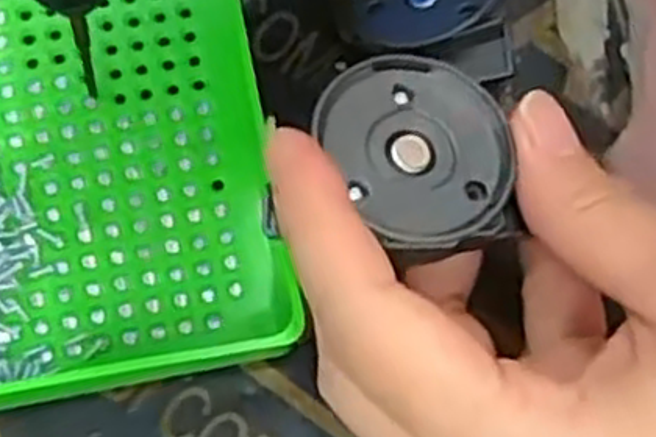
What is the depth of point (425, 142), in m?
0.218
